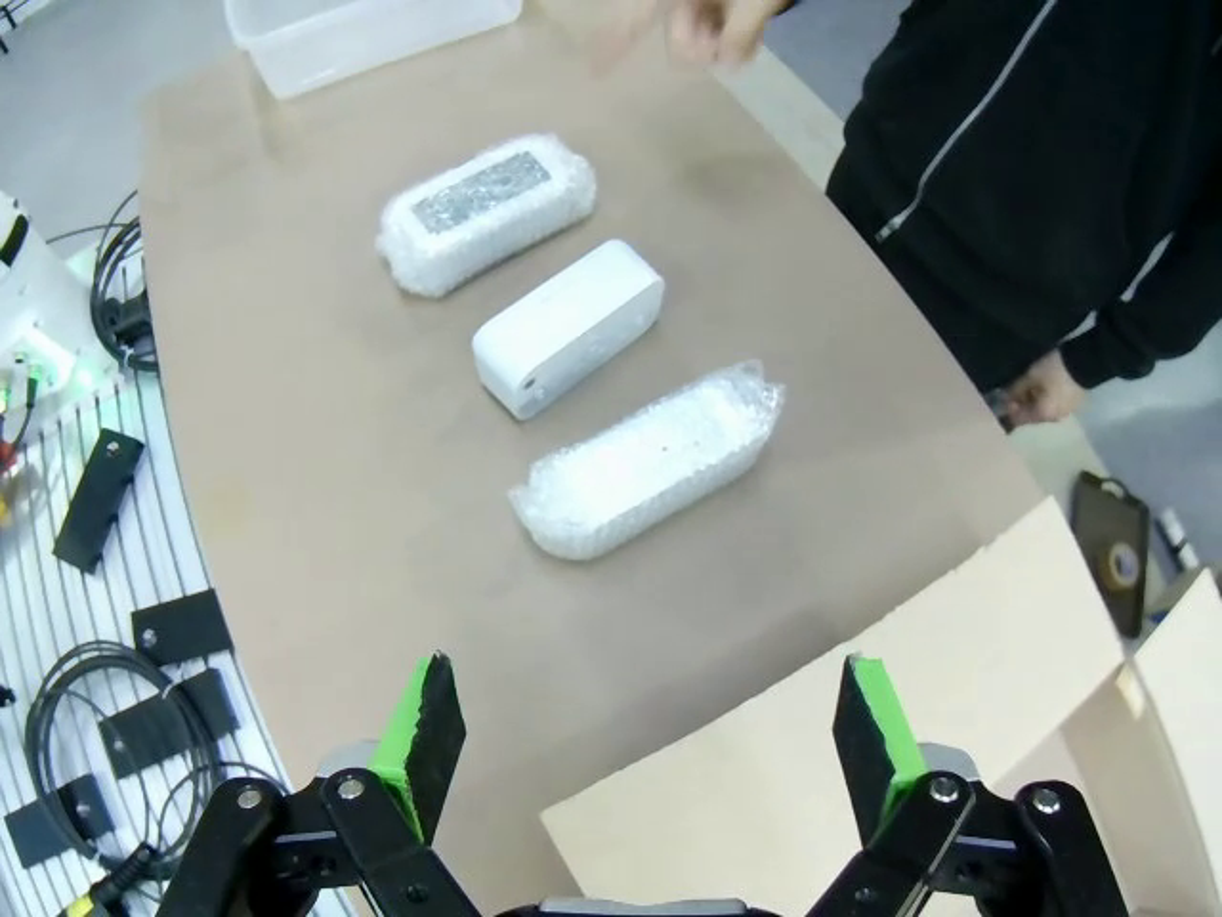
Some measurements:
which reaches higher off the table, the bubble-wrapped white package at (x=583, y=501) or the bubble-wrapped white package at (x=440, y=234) the bubble-wrapped white package at (x=583, y=501)
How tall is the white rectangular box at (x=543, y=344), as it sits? 7.1 centimetres
